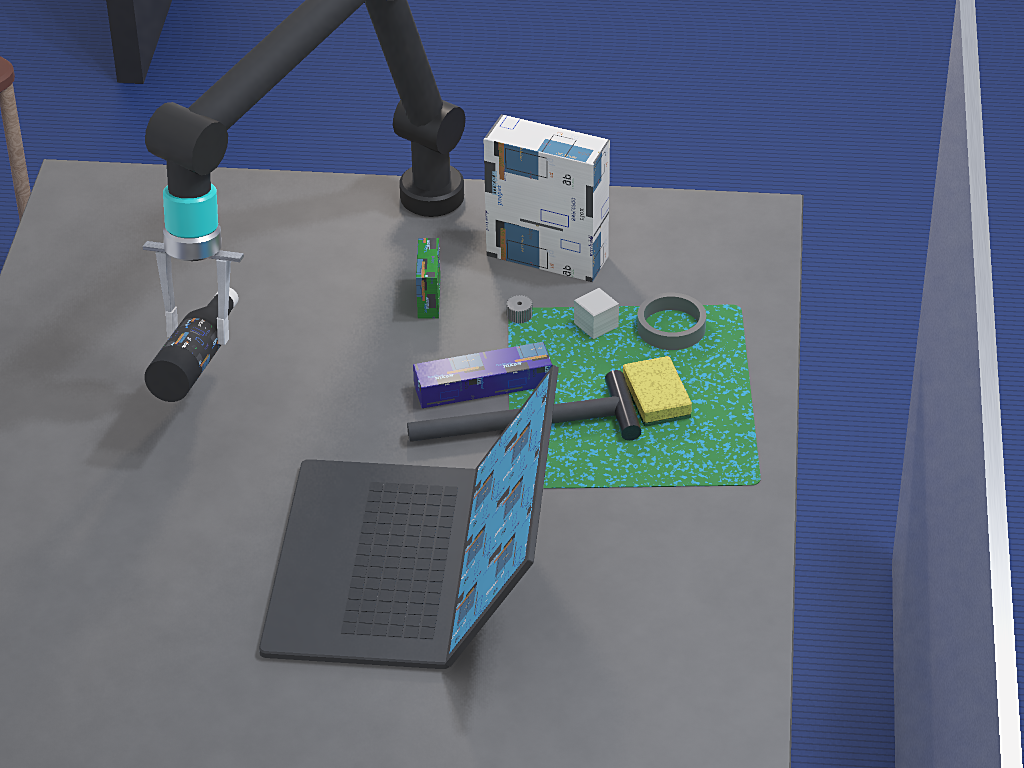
Let me know whether the roll of tape exceeds 0.058m in width. Yes.
Can the hand, opened 0.069m, get around the box at pixel (547, 197)? No.
Work out how far the roll of tape at pixel (668, 337) is from the block at pixel (596, 313). No need to be exact. Approximately 0.1m.
